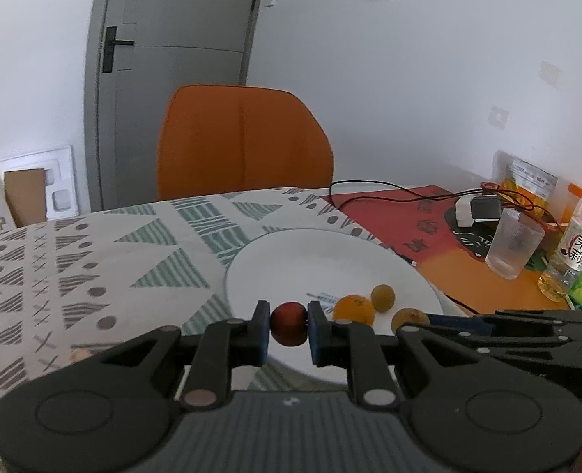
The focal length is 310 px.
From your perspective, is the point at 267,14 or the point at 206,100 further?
the point at 267,14

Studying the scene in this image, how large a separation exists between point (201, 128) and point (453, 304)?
0.599 metres

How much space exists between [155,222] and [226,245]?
10.8cm

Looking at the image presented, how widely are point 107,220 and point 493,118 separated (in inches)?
34.63

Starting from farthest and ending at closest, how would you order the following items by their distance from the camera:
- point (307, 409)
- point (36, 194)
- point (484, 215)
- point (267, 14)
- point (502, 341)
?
point (267, 14), point (36, 194), point (484, 215), point (502, 341), point (307, 409)

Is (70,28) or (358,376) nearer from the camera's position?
(358,376)

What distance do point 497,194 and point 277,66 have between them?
1172 millimetres

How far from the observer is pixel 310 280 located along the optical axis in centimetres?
32.1

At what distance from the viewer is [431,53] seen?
72.5 cm

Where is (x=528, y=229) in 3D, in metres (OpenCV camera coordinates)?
(0.372, -0.012, 0.373)

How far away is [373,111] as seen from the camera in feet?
3.139

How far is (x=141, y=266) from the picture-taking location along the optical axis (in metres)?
0.296

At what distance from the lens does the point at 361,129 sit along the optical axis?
1024 mm

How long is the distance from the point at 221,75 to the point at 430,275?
60.37 inches

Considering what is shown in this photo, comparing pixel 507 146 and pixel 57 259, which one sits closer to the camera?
pixel 57 259

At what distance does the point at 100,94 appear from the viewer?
1.138 metres

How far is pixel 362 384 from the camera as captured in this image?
65 mm

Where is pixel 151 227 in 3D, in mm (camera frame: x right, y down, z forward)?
(-178, -12, 364)

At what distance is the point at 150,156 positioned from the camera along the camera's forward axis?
4.789ft

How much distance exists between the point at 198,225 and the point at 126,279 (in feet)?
0.436

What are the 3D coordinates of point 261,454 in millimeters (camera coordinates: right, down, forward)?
(-5, 38, 43)

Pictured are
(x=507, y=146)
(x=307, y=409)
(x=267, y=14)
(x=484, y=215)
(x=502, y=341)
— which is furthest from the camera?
(x=267, y=14)

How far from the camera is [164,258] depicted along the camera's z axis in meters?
0.316
